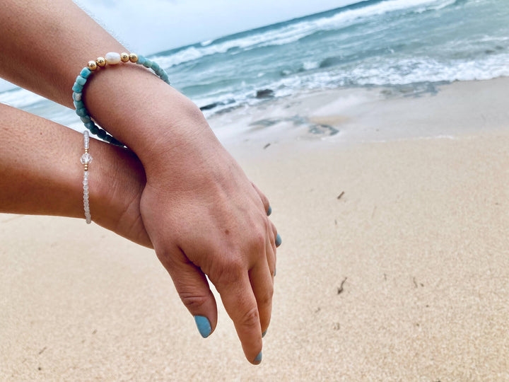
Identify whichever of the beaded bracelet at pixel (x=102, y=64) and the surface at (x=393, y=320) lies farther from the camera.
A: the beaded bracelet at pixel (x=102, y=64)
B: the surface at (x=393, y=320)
B
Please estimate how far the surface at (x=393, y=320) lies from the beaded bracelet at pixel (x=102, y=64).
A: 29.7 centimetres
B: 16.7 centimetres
A
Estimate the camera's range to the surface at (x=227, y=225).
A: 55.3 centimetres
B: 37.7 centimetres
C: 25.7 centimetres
C
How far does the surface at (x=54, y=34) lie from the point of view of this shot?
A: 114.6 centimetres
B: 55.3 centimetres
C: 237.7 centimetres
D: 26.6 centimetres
D
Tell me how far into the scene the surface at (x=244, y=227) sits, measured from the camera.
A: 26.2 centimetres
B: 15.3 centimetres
A
